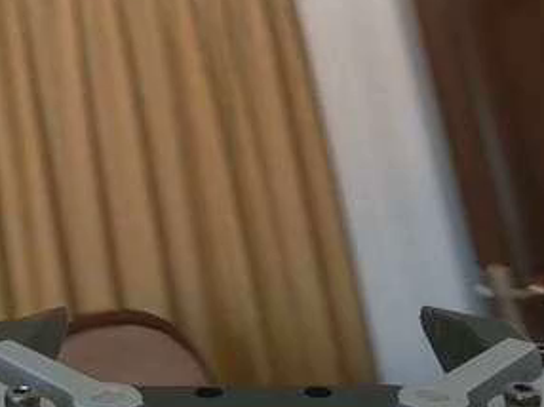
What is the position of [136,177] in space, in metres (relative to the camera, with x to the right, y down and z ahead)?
(-0.477, -0.091, 2.598)

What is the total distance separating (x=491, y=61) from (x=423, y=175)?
40.0cm

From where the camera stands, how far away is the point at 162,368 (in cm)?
184.4

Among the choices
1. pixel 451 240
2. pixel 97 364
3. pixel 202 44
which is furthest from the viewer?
pixel 202 44

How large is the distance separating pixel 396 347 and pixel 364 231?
382mm

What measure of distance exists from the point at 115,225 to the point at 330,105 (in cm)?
84.0

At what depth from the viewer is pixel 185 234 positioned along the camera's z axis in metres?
2.687

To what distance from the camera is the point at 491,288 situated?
214.8cm

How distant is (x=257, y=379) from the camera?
265.4 cm

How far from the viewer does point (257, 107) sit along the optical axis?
301.4 centimetres

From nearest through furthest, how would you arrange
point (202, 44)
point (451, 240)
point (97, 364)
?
point (97, 364), point (451, 240), point (202, 44)

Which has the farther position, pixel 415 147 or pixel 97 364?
pixel 415 147

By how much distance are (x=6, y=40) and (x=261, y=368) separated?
1.449 m

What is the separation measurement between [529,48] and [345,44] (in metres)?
0.577

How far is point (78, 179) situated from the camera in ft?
8.149

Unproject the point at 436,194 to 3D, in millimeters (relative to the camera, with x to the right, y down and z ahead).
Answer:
(486, -29, 2282)

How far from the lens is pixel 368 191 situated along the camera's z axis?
2.494 m

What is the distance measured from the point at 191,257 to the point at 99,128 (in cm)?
56.1

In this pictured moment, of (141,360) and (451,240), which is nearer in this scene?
(141,360)

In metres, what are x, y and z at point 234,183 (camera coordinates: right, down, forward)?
(-0.145, -0.079, 2.868)

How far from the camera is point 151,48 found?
2750 millimetres

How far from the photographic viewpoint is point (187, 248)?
268.2 centimetres

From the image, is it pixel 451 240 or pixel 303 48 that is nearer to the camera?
pixel 451 240
